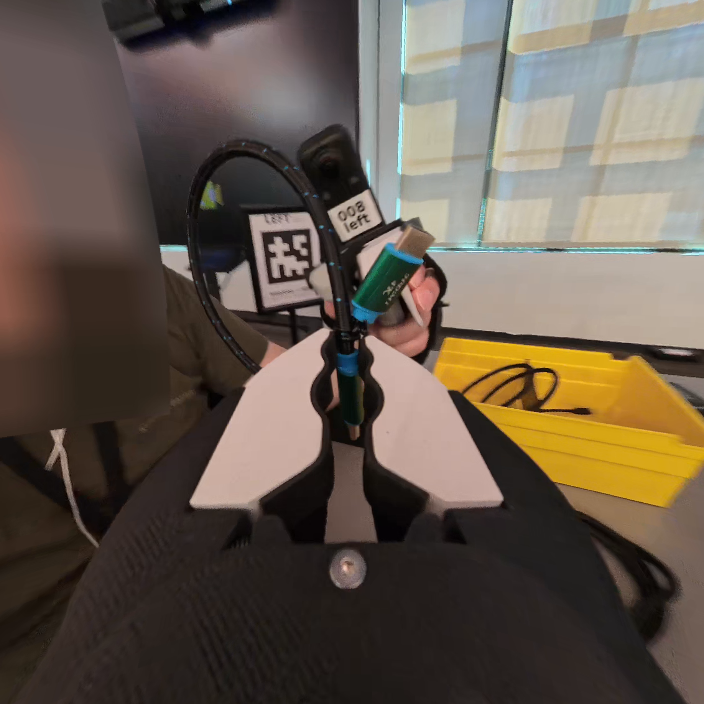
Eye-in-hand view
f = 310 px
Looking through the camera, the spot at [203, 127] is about 1462 mm away.
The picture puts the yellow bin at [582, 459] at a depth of 350 mm.
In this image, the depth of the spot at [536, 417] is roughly 344 mm.
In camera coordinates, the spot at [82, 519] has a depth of 293 mm.
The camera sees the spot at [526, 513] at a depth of 62 mm.
